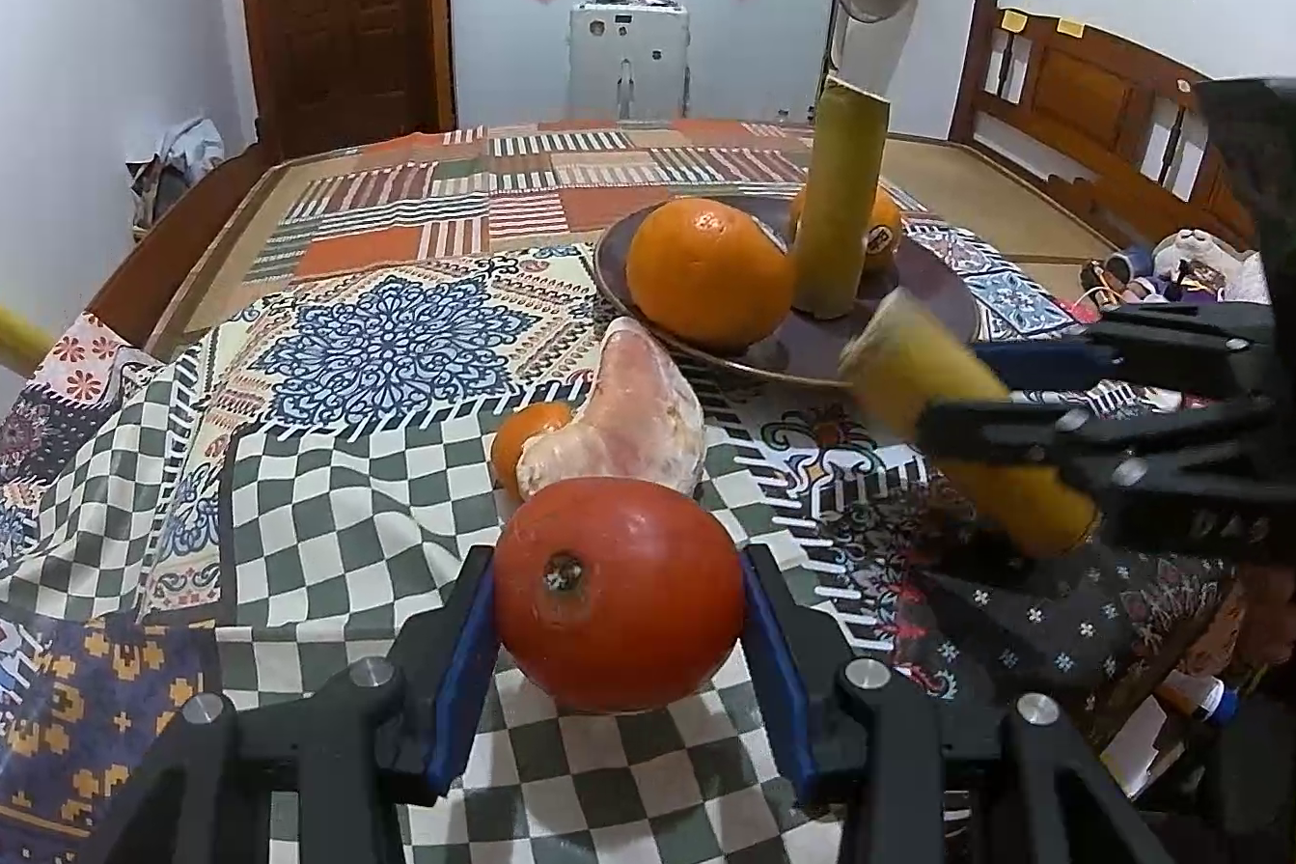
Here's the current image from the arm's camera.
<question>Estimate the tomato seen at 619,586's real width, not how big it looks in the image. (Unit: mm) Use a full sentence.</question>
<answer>To fit around the tomato seen at 619,586, the fingers should spread 44 millimetres.</answer>
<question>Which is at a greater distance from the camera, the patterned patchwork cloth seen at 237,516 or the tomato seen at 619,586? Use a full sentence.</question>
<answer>Of the pair the patterned patchwork cloth seen at 237,516 and the tomato seen at 619,586, the one farther out is the patterned patchwork cloth.</answer>
